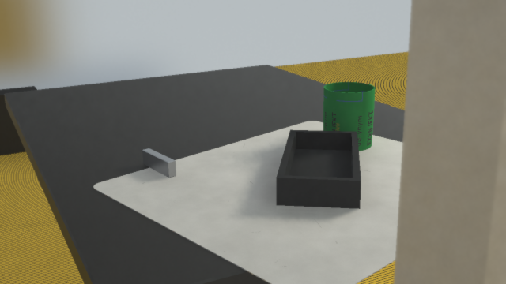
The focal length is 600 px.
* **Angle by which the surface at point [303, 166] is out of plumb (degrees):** 90
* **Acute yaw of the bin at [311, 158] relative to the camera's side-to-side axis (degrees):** 82
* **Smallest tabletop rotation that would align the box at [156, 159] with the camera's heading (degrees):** 39
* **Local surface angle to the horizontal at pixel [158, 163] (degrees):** 90
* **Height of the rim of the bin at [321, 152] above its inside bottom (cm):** 2.5
